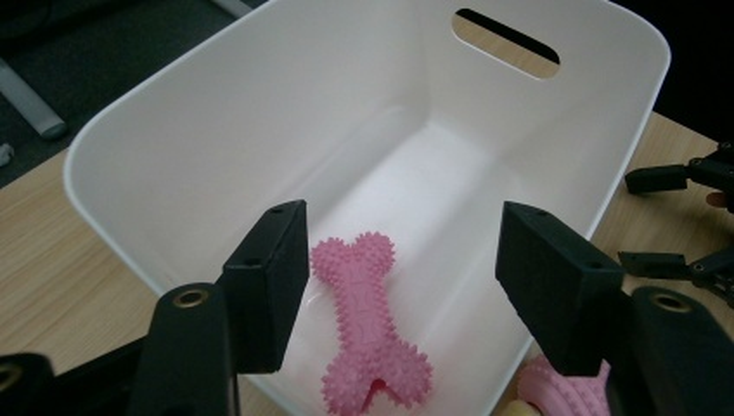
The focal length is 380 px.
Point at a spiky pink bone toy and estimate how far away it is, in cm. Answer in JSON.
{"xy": [378, 364], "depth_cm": 19.7}
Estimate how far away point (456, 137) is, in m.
0.336
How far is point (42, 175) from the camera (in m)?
0.302
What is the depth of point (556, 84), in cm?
25.7
